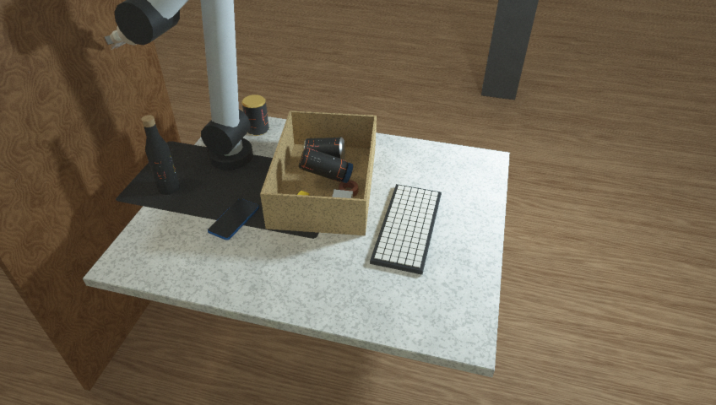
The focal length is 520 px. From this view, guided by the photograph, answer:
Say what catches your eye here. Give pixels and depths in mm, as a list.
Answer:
- bottle [160,159]: 1376 mm
- jar [325,165]: 1408 mm
- keyboard [407,229]: 1336 mm
- phone [233,219]: 1372 mm

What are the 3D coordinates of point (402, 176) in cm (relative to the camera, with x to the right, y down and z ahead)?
(12.9, -7.5, 152.2)

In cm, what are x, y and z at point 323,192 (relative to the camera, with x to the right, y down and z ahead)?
(-9.6, -2.7, 146.2)

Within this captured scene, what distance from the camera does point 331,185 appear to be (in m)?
1.487

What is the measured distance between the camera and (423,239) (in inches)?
51.74

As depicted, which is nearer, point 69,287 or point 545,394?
point 69,287

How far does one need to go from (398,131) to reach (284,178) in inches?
53.89

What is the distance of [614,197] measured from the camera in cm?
238.9

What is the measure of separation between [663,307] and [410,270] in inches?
48.56

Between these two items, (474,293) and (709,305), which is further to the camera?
(709,305)

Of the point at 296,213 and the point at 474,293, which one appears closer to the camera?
the point at 474,293

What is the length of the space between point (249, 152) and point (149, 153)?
0.290 meters

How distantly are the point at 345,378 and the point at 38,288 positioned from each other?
0.937m

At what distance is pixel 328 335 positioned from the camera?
113.0 centimetres

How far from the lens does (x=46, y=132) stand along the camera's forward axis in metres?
1.320

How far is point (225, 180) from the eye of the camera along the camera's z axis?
150.5 centimetres

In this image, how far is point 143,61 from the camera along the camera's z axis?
165.4 cm

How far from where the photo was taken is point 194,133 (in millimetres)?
2744
